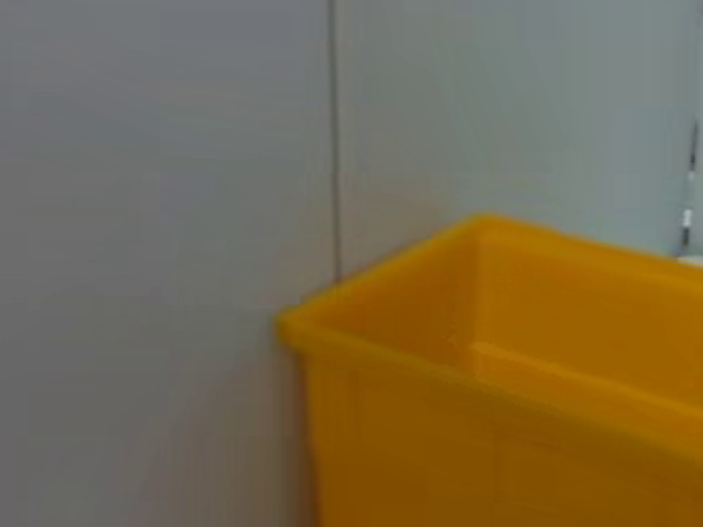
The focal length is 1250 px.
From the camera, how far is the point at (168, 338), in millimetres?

I'd say 423 mm.

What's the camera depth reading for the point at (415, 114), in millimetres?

I'd say 523 mm.

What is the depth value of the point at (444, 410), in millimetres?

The depth is 431 mm.

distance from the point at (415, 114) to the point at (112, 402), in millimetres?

188 mm

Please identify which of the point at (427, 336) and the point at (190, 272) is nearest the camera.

The point at (190, 272) is nearer.

